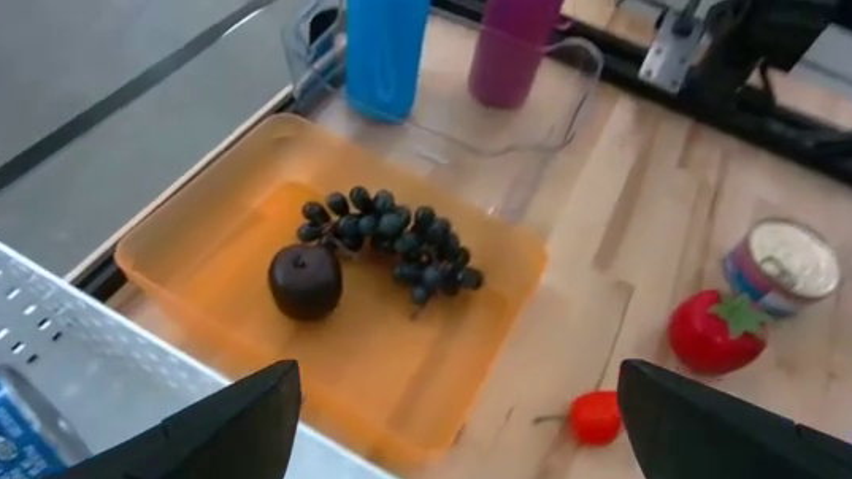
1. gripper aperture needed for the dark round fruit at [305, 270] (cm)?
~5.1 cm
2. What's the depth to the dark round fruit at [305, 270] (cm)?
~36.5 cm
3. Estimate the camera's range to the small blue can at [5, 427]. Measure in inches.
~9.9 in
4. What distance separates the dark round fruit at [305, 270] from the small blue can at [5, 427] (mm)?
~187 mm
